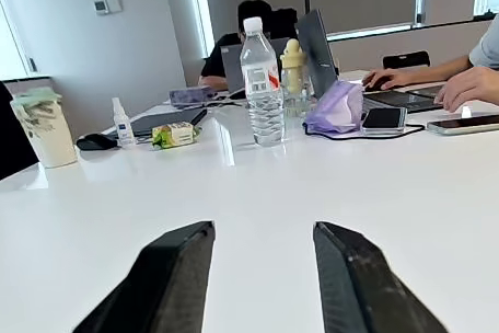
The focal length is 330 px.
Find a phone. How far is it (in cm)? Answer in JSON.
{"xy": [483, 125], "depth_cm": 53.0}
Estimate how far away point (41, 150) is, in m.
0.635
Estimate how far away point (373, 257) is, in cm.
7.2
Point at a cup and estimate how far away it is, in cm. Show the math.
Position in the image: (43, 127)
Endpoints: (32, 89), (55, 166)
Span in pixels = √((55 - 32)² + (166 - 89)²) = 80 px
Real span ≈ 14.5 cm
Distance from the camera = focal length · real span / span in pixels = 330 · 14.5 / 80 = 59.8 cm
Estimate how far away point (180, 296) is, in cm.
6.9
